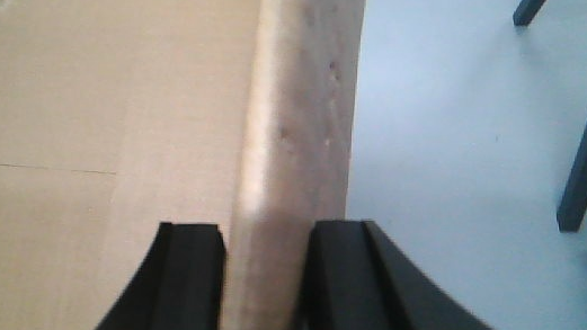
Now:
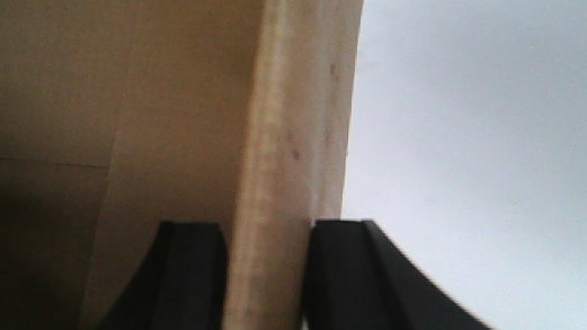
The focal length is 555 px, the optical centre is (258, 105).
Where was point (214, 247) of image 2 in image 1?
on the gripper
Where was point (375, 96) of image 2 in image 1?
[381, 97]
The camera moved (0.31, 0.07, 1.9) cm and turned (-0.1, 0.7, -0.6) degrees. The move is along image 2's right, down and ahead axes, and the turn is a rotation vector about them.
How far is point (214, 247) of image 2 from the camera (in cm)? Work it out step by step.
Same point in image 1: it moves with the camera, so can't triangulate
Depth ≈ 9.9 cm
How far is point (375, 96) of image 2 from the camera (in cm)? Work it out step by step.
Same point in image 1: (381, 97)
Lens distortion: small
With the camera's turn undone = (381, 97) rotated by (0.1, -0.7, 0.6) degrees = (374, 97)
Disparity in x = 374 − 375 = -1 px, too small to triangulate
Depth ≈ 43.4 cm
